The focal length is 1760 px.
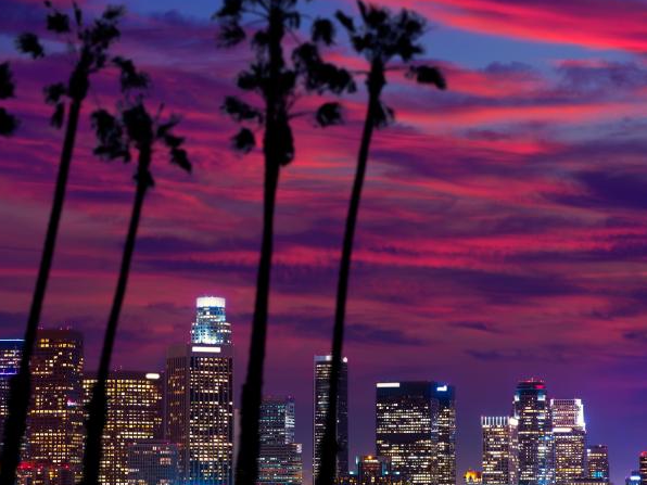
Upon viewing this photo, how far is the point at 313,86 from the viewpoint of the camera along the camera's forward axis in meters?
50.6

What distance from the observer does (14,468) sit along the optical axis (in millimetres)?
54013

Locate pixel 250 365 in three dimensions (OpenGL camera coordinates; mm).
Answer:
(-2082, -3490, -50268)

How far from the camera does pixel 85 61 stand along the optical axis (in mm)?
54781

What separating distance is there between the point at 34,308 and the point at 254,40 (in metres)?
12.1

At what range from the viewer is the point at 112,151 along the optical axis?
186 ft

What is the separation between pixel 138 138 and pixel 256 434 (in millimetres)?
10955

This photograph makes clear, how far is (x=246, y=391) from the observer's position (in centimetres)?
4913

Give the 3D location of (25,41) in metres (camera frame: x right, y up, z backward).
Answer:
(-9.28, 6.26, -55.07)

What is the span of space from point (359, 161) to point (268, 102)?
370 centimetres

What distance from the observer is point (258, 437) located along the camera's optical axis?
52602 mm

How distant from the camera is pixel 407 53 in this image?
5142cm

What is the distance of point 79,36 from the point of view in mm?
54110

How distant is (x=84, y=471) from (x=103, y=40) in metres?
14.3

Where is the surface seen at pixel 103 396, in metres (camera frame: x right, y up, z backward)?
(-6.93, -4.86, -55.92)

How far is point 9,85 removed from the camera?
5679 cm
